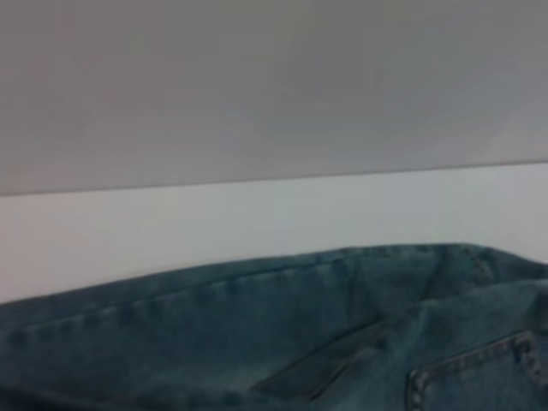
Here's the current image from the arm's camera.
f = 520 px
Along the viewing direction, how far away is the surface at column 278, row 354? Measure in centimeters. Tell me briefly.
Answer:
Around 30.1 centimetres.
How far into the scene is the surface at column 61, row 310, counting from the camera? Measure in centimeters. Tell me briefly.
Answer:
Somewhere near 26.7 centimetres.
From the camera's point of view, how much farther is the surface at column 401, row 218 than the surface at column 128, row 186? Measure in centimeters. Tell me briefly.
Answer:
Around 8.8 centimetres deeper.
Would the surface at column 516, row 364 be farther from the viewpoint than the surface at column 488, row 123?
Answer:
no
Work out how far the surface at column 353, row 230 is from the camera's viewpoint. Measure in centimeters. Tell me briefly.
Answer:
Estimated at 40.7 centimetres.
Compute the norm of the vector from the surface at column 61, row 310 to the surface at column 353, row 230. Measure in centimeters. Tell me briefly.
Answer:
Around 22.4 centimetres, point to point.
